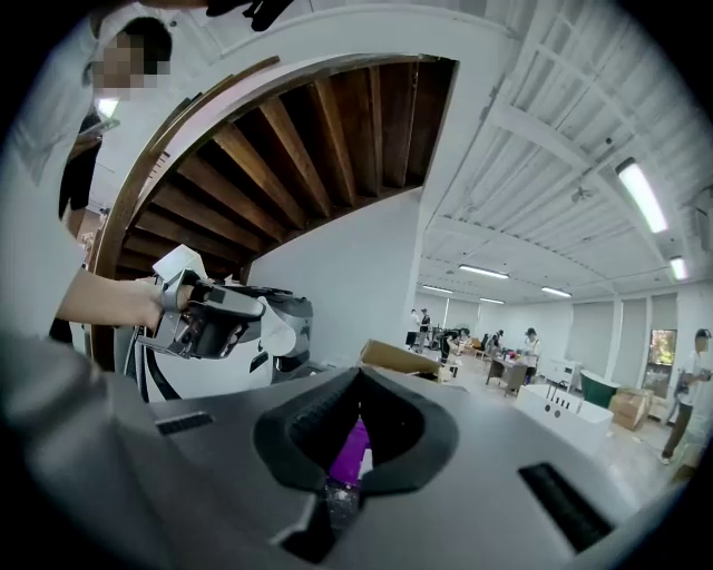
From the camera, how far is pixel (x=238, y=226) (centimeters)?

Approx. 129.5 cm.

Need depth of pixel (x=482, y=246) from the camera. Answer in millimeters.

Approx. 2652 mm.

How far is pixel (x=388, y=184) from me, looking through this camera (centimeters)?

Approx. 158.3 cm.

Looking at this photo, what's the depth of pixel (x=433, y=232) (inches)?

Approx. 108.1 in.

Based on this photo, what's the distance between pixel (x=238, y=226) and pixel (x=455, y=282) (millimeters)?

Approx. 5031 mm.

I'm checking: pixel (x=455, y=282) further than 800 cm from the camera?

No.

